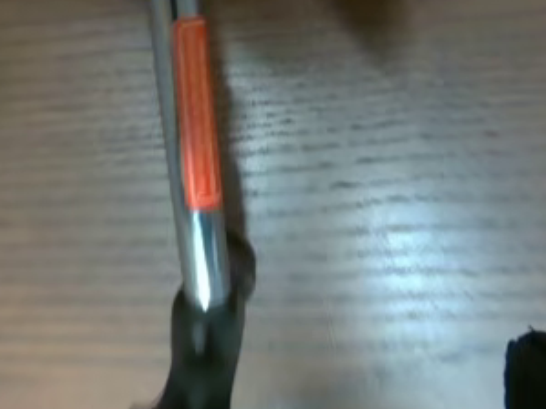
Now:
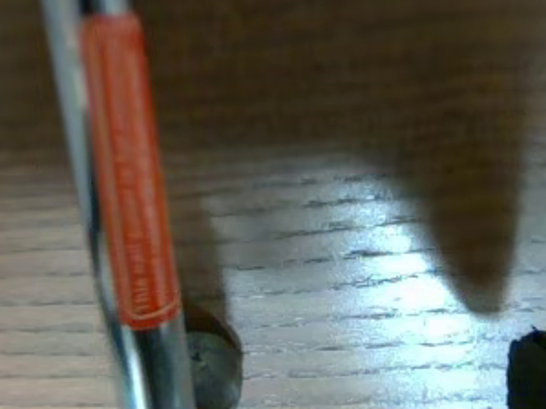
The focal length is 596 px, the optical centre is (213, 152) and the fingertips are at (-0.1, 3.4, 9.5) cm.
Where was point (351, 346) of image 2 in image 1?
[334, 255]
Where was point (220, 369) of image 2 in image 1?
[241, 268]
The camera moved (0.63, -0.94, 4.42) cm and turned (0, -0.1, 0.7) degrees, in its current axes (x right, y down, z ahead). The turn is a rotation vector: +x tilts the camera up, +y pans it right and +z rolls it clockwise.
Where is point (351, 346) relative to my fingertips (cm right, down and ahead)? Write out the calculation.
In image 1: (334, 255)
Lens distortion: small
With the camera's turn undone = (334, 255) rotated by (0, 0.1, -0.7) degrees = (336, 254)
Disparity in y = 254 - 346 = -92 px
Pixels from centre = 254 - 152 = 102 px
Depth = (focal length × move down - pixels from centre × move ahead) / disparity = (596 × (-0.94) - 102 × 4.42) / (-92) = (-560.24 - 450.84) / (-92) = -1011.08 / (-92) = 11.0 cm
Right of the camera = (x - centre x) × depth / focal length = (351 - 213) × 11.0 / 596 = 2.5 cm
Down from the camera = (y - centre y) × depth / focal length = (346 - 152) × 11.0 / 596 = 3.6 cm
Offset = (right, down, depth) - fingertips = (2.5, 3.6, 11.0) - (-0.1, 3.4, 9.5) = (2.6, 0.2, 1.5) cm
Between the fingers? maybe
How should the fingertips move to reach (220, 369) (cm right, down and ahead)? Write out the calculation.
In image 1: (241, 268)
Lens distortion: small
With the camera's turn undone = (241, 268) rotated by (0, 0.1, -0.7) degrees = (243, 268)
Disparity in y = 268 - 369 = -101 px
Pixels from centre = 268 - 152 = 116 px
Depth = (focal length × move down - pixels from centre × move ahead) / disparity = (596 × (-0.94) - 116 × 4.42) / (-101) = (-560.24 - 512.72) / (-101) = -1072.96 / (-101) = 10.6 cm
Right of the camera = (x - centre x) × depth / focal length = (220 - 213) × 10.6 / 596 = 0.1 cm
Down from the camera = (y - centre y) × depth / focal length = (369 - 152) × 10.6 / 596 = 3.9 cm
Offset = (right, down, depth) - fingertips = (0.1, 3.9, 10.6) - (-0.1, 3.4, 9.5) = (0.2, 0.5, 1.1) cm
Between the fingers? maybe
